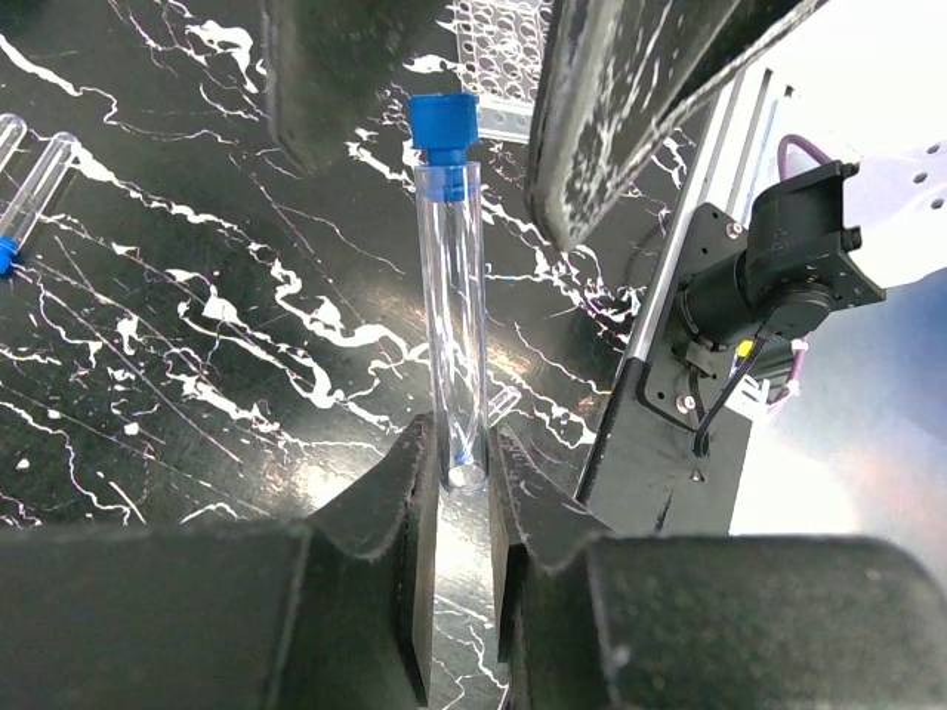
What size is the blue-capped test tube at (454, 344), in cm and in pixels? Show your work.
Actual size ≈ 8.3 cm
Edges: (441, 94), (462, 490)
Apparent size = √((462 − 441)² + (490 − 94)²) = 397 px
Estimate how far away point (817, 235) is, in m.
0.334
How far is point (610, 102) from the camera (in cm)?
7.5
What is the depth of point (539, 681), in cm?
6.4
